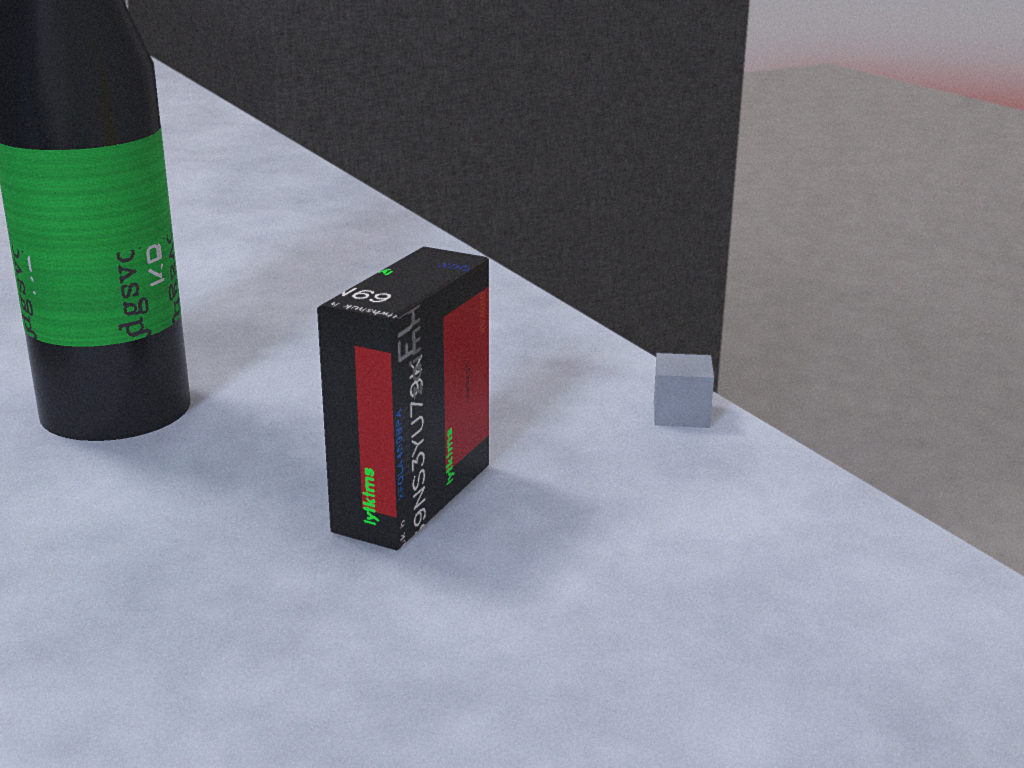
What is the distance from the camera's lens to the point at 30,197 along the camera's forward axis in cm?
45.5

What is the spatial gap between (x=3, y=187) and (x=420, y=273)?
16.4cm

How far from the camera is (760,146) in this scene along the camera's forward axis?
15.084ft

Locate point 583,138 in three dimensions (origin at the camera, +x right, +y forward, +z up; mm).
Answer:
(83, 1470, 285)

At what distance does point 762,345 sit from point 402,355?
258.0 centimetres

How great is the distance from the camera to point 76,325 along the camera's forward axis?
0.474 m

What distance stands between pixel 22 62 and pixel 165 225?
78mm

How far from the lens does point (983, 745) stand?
338mm

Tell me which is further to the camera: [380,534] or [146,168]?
[146,168]

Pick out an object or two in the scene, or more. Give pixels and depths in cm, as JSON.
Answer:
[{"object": "box", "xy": [405, 393], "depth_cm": 40.6}]

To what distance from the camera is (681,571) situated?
1.356 ft

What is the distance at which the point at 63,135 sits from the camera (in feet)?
1.457

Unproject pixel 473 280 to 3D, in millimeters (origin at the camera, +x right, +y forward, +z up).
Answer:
(-13, 435, 36)

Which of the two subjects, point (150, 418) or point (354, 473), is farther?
point (150, 418)

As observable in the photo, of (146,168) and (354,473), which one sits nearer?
(354,473)

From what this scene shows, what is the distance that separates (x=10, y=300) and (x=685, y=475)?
0.361m

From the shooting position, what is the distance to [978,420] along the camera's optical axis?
255.9 centimetres

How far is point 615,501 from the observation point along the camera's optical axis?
454 mm
